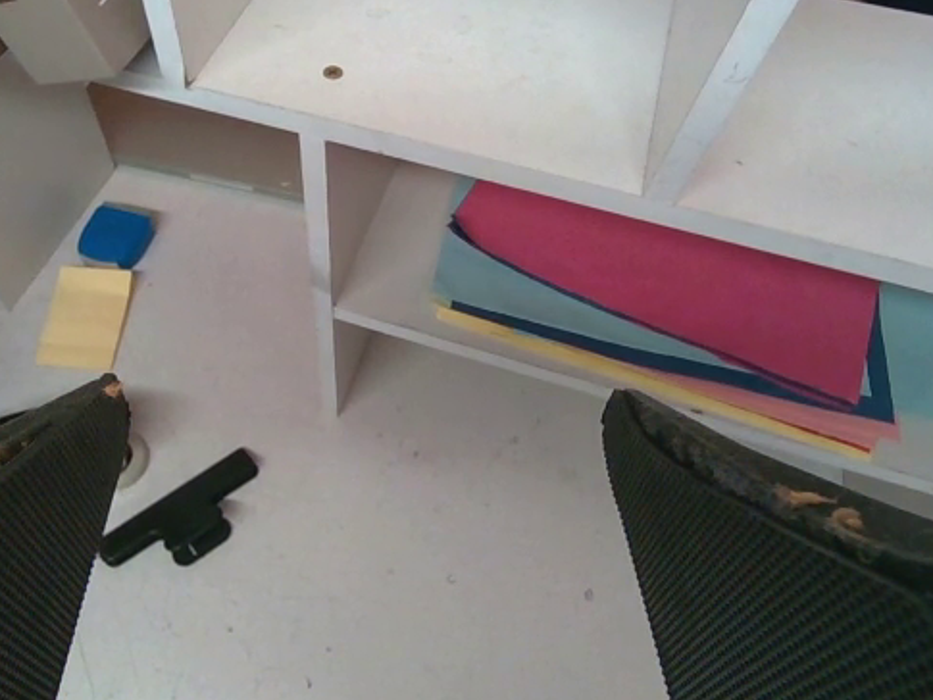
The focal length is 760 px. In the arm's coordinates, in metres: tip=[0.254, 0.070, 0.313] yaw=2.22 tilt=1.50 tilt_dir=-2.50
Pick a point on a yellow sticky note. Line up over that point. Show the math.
Yellow sticky note: at (81, 331)
Spot straight below the gripper: (365, 687)
Gap right in the picture ≈ -0.195 m
Gap up in the picture ≈ 0.217 m
Picture right, in the arm's axes = (cos(yaw), sin(yaw)) = (cos(2.22), sin(2.22)) = (-0.605, 0.797)
Picture up, in the arm's axes = (-sin(yaw), cos(yaw)) = (-0.797, -0.605)
Move = gap right * picture right + gap up * picture up = -0.195 * (-0.605, 0.797) + 0.217 * (-0.797, -0.605) = (-0.055, -0.287) m
Target = tip + move = (0.254, 0.070) + (-0.055, -0.287) = (0.199, -0.217) m
Length of the move = sqrt((-0.055)^2 + (-0.287)^2) = 0.292 m
Already lined up (within 0.02 m)? 0.292 >= 0.02, so no
